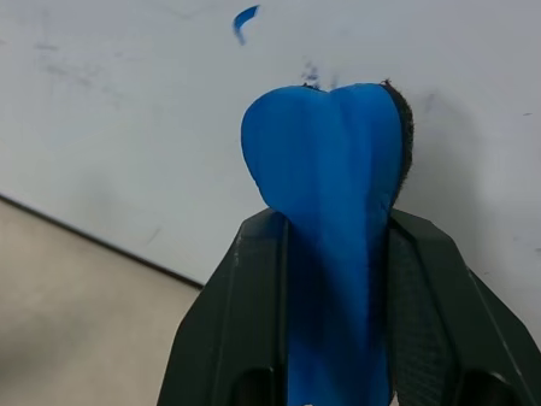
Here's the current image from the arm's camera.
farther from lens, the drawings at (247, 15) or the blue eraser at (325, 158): The drawings.
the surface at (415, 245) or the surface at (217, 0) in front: The surface at (415, 245).
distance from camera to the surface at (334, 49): 10.9 cm.
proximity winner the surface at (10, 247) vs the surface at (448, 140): The surface at (448, 140).
